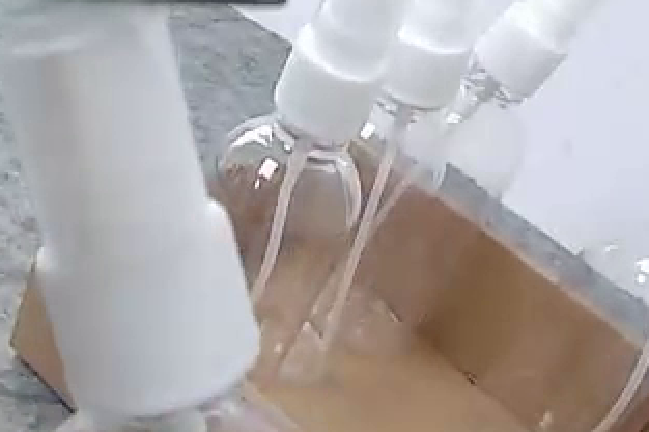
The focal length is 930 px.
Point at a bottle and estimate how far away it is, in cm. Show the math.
Pixel: (287, 173)
Opposite edges: (230, 137), (354, 168)
Span in the image = √((354 - 230)² + (168 - 137)²) = 128 px
Physical span ≈ 3.4 cm
Distance from the camera = focal length × physical span / span in the image = 930 × 3.4 / 128 = 24.7 cm
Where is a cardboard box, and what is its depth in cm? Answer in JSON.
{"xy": [502, 343], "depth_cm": 33.7}
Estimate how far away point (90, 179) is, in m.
0.103
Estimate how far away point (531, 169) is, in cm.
45.5
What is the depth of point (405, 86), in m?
0.254
